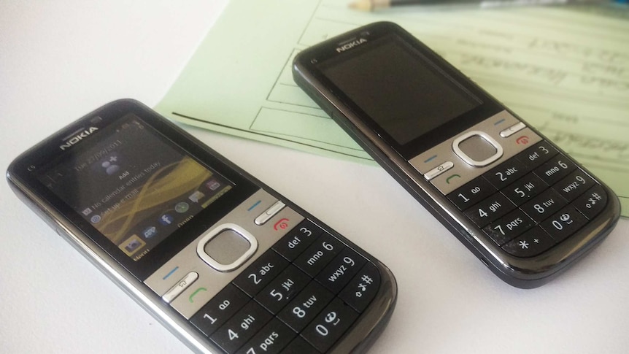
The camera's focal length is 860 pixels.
Question: Give the depth of the nokia mobile phone at column 459, row 152 relative to the camera.
Answer: Roughly 26.6cm.

Question: Is the gap between the camera and the phone keypad at column 531, row 200 smaller than 20cm?
Answer: No

Question: Please report the distance between the lens and the star key at column 530, row 244.
Answer: I'd say 24.4cm.

Question: How far away does the number key 1 at column 471, row 193 sit from the point where this was shot?
Answer: It's roughly 25.6cm from the lens.

Question: Say the depth of the nokia logo at column 76, row 137.
Answer: About 26.8cm.

Question: How far is the phone screen at column 131, row 184 from where the picture was taken?
Answer: Looks like 25.9cm.

Question: In this picture, how far from the camera is the surface at column 128, row 186?
Answer: Depth: 25.8cm.

